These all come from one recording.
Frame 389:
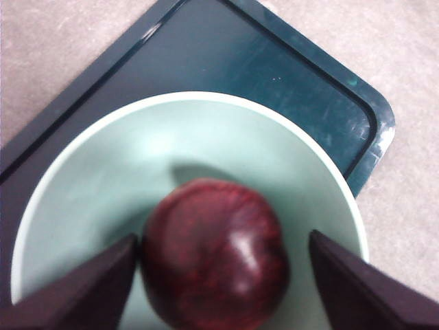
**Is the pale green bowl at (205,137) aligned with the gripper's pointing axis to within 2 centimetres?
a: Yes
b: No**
b: No

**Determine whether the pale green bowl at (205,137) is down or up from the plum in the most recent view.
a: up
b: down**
a: up

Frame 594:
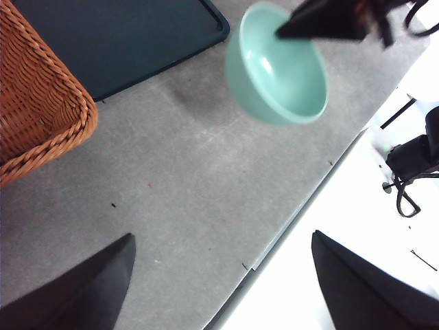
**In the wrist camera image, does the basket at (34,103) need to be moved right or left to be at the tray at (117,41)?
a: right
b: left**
a: right

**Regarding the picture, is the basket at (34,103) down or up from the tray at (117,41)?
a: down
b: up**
a: down

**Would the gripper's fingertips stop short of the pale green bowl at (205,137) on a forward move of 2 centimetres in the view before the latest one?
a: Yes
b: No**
a: Yes

